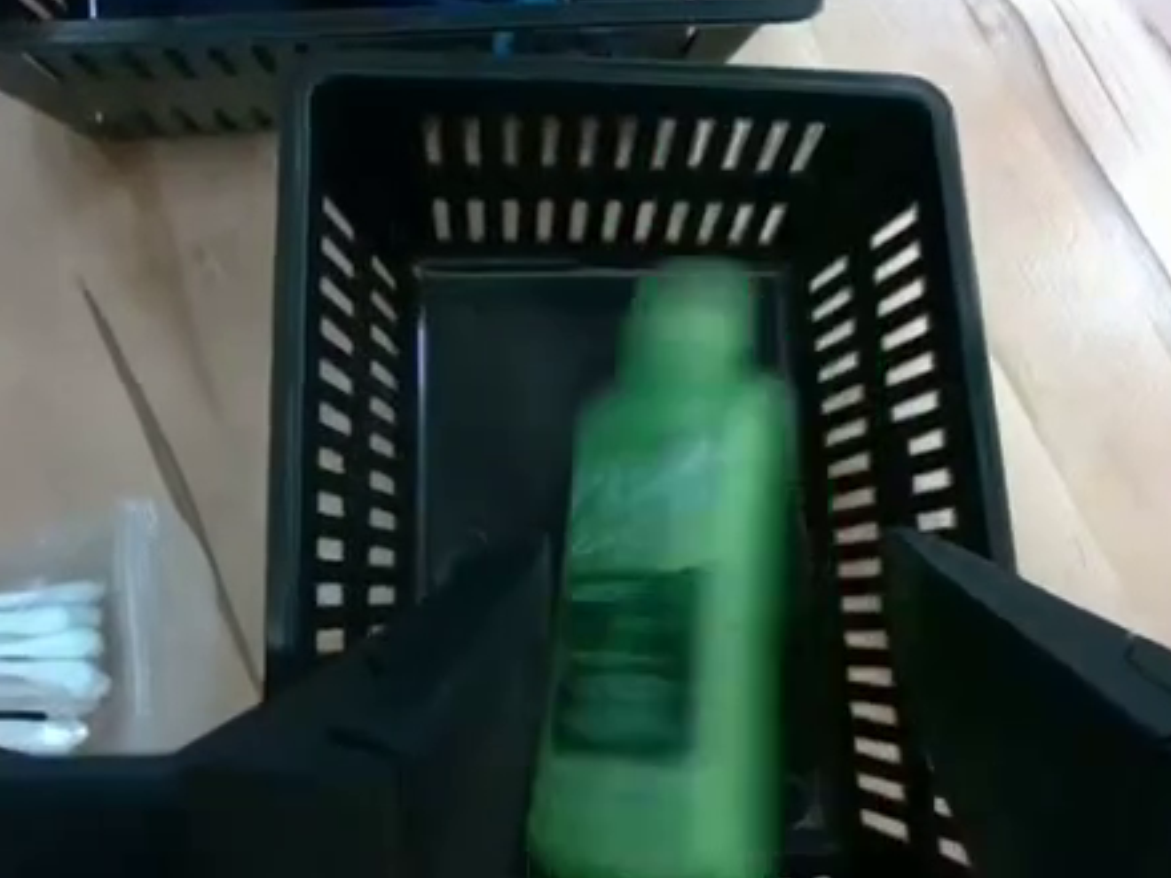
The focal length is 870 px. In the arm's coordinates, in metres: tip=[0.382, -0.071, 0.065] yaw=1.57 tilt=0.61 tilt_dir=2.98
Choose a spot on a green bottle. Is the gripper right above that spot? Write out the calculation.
Green bottle: pixel (664, 597)
Spot straight below the gripper: (699, 591)
Error right in the image ≈ -0.005 m
Error up in the image ≈ -0.001 m
Image right, in the arm's axes = (cos(yaw), sin(yaw)) = (cos(1.57), sin(1.57)) = (0.001, 1.000)
Image up, in the arm's axes = (-sin(yaw), cos(yaw)) = (-1.000, 0.001)
Move = error right × image right + error up × image up = -0.005 × (0.001, 1.000) + (-0.001) × (-1.000, 0.001) = (0.001, -0.005) m
New position = tip + move = (0.382, -0.071) + (0.001, -0.005) = (0.383, -0.076) m
Distance to move = √(0.001² + (-0.005)²) = 0.005 m
Lined up (within 0.02 m)? 0.005 < 0.02, so yes
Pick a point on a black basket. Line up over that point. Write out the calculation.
Black basket: pixel (618, 145)
Spot straight below the gripper: (699, 591)
Error right in the image ≈ -0.013 m
Error up in the image ≈ 0.078 m
Image right, in the arm's axes = (cos(yaw), sin(yaw)) = (cos(1.57), sin(1.57)) = (0.001, 1.000)
Image up, in the arm's axes = (-sin(yaw), cos(yaw)) = (-1.000, 0.001)
Move = error right × image right + error up × image up = -0.013 × (0.001, 1.000) + 0.078 × (-1.000, 0.001) = (-0.078, -0.013) m
New position = tip + move = (0.382, -0.071) + (-0.078, -0.013) = (0.304, -0.084) m
Distance to move = √((-0.078)² + (-0.013)²) = 0.079 m
Lined up before the move (within 0.02 m)? 0.079 ≥ 0.02, so no
